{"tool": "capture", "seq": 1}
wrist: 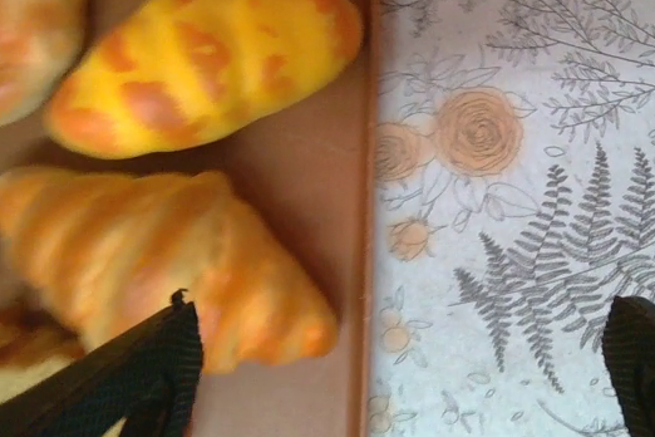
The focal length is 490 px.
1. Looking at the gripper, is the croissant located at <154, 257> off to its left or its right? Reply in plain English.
With respect to the fingers, the croissant located at <154, 257> is located on the left.
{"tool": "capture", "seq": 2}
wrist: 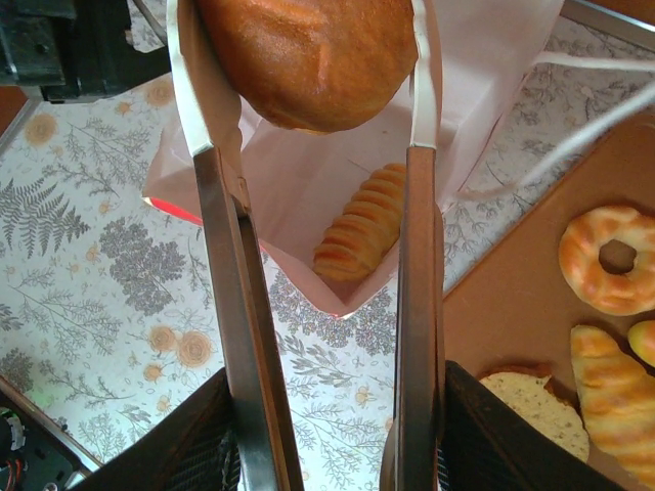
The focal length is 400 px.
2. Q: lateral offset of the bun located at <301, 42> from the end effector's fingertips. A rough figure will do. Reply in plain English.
Measured sideways from the fingers, the position of the bun located at <301, 42> is 1 cm left.
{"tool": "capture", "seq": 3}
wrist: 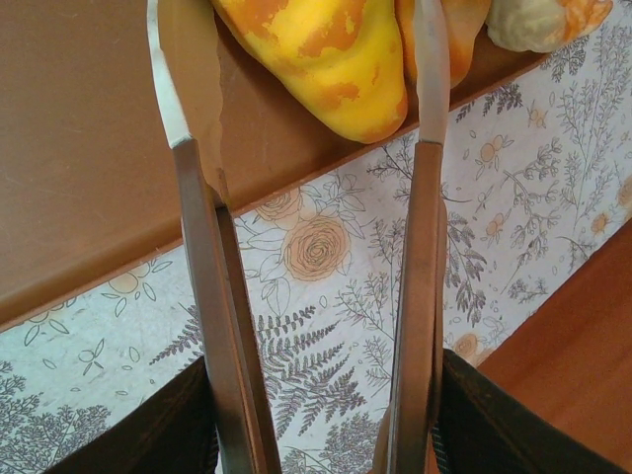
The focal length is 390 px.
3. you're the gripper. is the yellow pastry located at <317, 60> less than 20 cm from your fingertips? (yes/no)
Yes.
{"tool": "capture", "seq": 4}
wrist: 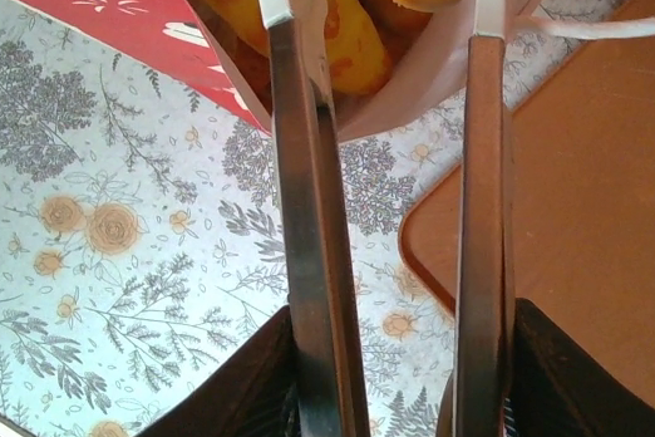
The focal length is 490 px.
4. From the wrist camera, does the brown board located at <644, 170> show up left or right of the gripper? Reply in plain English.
With the gripper as reference, the brown board located at <644, 170> sits to the right.
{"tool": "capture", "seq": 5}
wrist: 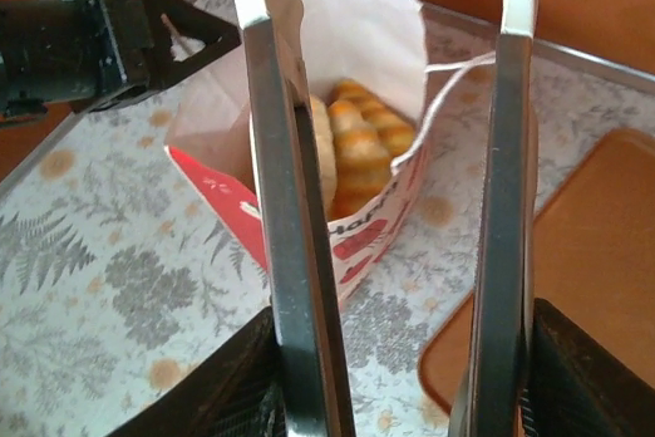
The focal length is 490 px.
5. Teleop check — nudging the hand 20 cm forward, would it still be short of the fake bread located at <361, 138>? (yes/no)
Yes.
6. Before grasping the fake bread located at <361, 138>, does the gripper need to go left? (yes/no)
Yes.
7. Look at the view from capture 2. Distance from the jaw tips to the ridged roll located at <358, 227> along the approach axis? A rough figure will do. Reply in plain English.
The remaining forward travel before the fingers are even with the ridged roll located at <358, 227> is 28 cm.
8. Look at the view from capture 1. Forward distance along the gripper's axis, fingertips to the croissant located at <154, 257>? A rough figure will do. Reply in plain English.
The axial distance from the jaws to the croissant located at <154, 257> is 6 cm.
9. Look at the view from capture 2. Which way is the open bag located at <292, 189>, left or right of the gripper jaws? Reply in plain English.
To grasp the open bag located at <292, 189>, the jaws have to slide left.
